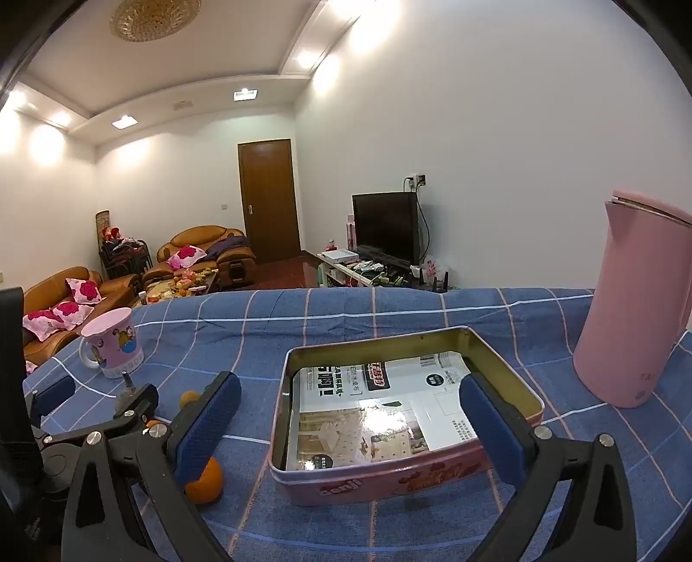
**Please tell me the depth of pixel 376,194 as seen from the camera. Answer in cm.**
174.9 cm.

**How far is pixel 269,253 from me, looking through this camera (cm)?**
425.7 cm.

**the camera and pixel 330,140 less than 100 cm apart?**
No.

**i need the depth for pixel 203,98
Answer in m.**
2.599 m.

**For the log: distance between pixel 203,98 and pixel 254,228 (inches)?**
92.0 in.

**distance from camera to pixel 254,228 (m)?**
4.030 m.

